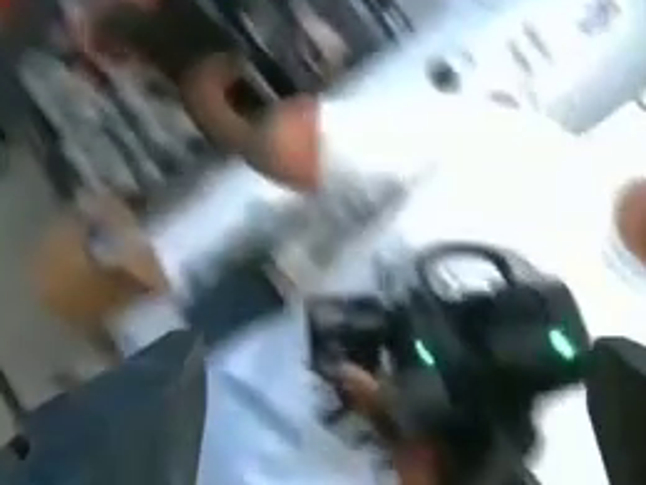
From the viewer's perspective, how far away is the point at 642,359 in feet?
0.303

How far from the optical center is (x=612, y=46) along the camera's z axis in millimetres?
1174

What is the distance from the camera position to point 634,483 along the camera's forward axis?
94 millimetres

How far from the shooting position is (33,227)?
254.8 centimetres

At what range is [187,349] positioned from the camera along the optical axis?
96mm

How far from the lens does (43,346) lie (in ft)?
7.238
